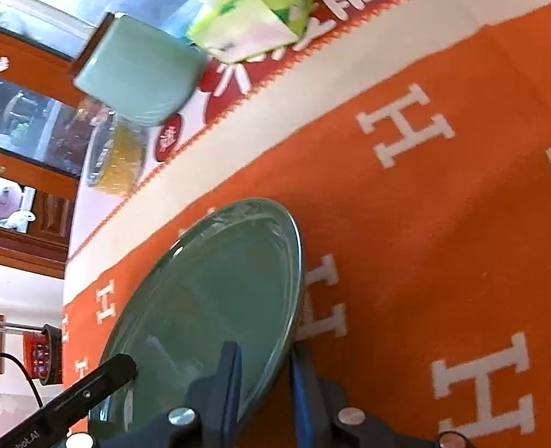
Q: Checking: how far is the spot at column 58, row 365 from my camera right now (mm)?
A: Approx. 1020 mm
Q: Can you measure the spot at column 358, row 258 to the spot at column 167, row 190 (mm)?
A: Approx. 213 mm
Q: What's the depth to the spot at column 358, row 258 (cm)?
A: Approx. 17.2 cm
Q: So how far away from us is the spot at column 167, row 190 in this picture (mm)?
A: Approx. 316 mm
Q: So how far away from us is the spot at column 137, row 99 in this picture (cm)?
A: Approx. 33.2 cm
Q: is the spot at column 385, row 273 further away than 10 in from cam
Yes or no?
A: No
